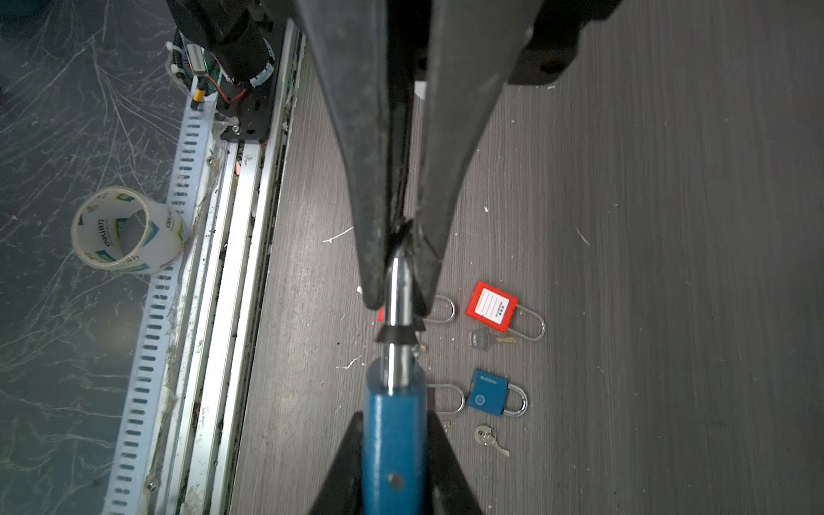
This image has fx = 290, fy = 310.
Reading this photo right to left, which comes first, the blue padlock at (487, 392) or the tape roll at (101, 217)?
the blue padlock
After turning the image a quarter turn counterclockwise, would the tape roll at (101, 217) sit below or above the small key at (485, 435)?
below
